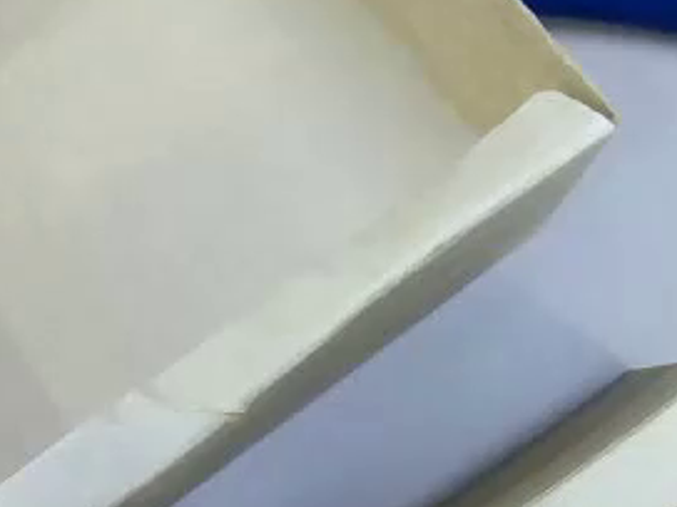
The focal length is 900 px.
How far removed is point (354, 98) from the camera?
0.252 metres

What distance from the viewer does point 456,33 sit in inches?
8.40

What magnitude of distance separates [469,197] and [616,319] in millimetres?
98

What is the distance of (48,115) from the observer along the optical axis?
257mm

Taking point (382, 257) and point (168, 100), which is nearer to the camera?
point (382, 257)

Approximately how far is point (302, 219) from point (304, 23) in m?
0.059

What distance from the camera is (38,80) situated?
25.9cm

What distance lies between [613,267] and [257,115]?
107 mm

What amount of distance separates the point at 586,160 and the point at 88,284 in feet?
0.469

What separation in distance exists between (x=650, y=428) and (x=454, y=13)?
10.8cm

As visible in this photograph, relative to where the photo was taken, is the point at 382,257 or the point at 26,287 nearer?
the point at 382,257

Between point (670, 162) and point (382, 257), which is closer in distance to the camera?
point (382, 257)

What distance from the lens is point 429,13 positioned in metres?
0.220

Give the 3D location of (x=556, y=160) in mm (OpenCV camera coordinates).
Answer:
(40, -17, 161)

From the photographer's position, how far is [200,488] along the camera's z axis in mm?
234

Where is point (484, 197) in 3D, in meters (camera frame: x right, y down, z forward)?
(0.026, -0.010, 0.159)

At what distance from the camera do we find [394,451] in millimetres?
234

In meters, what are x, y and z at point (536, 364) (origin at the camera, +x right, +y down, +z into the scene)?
(0.053, 0.029, 0.236)

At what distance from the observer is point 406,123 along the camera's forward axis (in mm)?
250

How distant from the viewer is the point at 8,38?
0.859ft

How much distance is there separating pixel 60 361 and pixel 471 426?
11.5 cm
